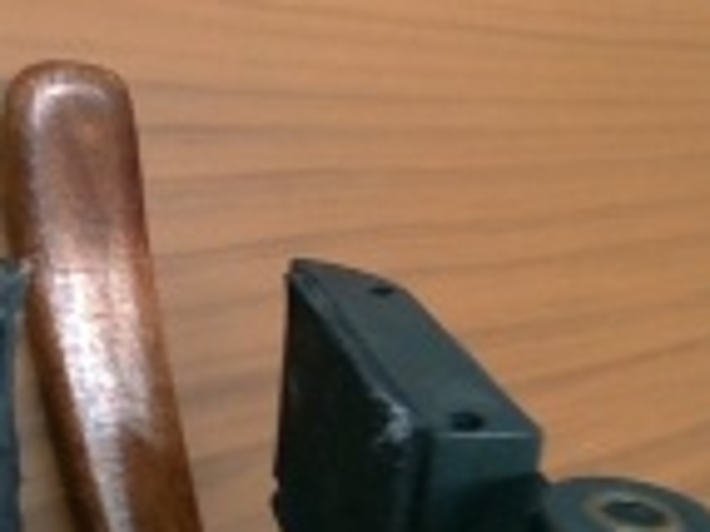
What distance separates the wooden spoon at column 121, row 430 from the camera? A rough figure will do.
Approximately 4 inches
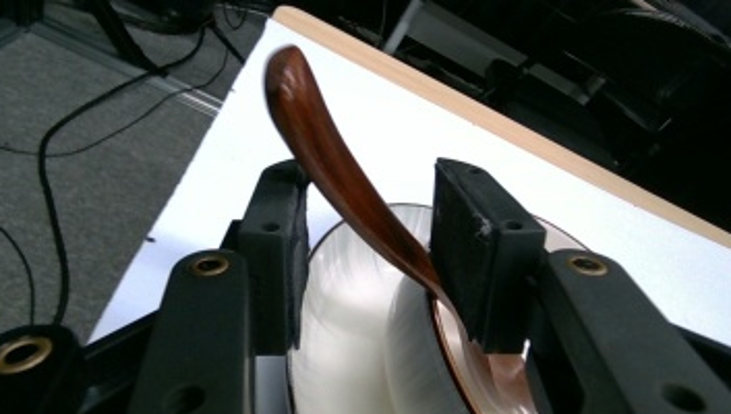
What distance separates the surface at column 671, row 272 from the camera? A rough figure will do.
Approximately 16 inches
